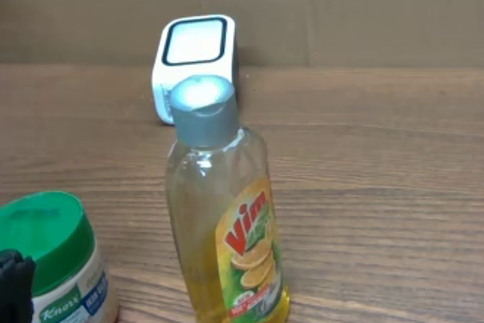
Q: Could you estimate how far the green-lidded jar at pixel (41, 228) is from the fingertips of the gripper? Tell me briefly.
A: It measures 0.209 meters.
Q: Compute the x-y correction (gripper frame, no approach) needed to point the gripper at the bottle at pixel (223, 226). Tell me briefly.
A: It's 0.028 meters left and 0.078 meters down.
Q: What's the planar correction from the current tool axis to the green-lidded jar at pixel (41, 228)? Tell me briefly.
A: The gripper should go 0.130 meters left and 0.097 meters down.
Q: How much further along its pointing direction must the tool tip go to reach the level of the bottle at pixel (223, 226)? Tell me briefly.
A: Roughly 0.111 meters ahead of the tips.
